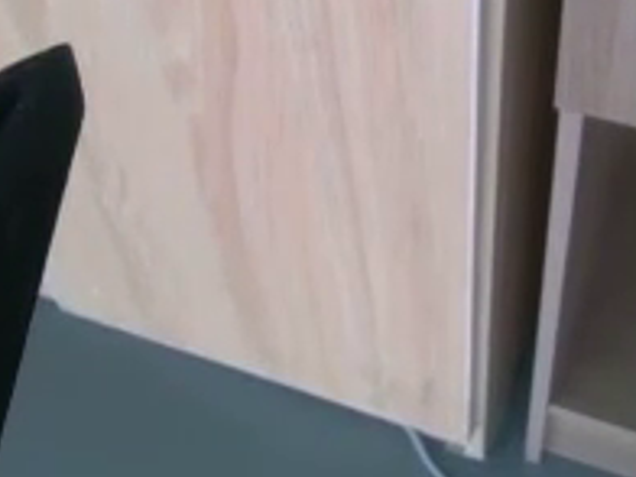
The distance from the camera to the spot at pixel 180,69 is 66 centimetres.
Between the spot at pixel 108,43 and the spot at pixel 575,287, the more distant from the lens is the spot at pixel 575,287.
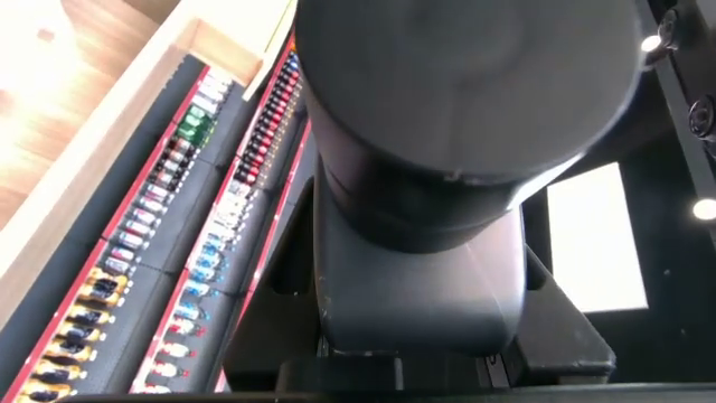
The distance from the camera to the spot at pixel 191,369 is 197 centimetres.
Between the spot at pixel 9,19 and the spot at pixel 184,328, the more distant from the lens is the spot at pixel 184,328.
